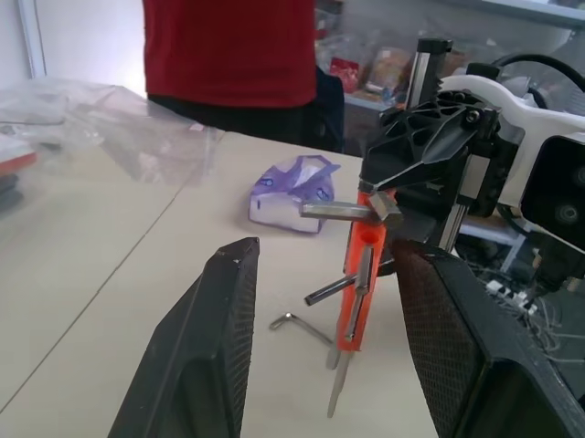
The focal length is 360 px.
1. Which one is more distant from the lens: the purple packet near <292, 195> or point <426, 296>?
the purple packet near <292, 195>
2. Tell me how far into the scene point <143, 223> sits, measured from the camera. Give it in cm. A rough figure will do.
The camera is 39 cm from point <143, 223>.
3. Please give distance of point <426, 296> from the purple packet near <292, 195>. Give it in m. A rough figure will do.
The distance is about 0.34 m.
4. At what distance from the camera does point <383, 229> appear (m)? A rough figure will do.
Point <383, 229> sits about 0.10 m away.
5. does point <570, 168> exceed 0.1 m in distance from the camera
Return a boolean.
True
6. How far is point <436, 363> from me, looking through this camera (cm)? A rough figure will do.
7 cm, roughly.
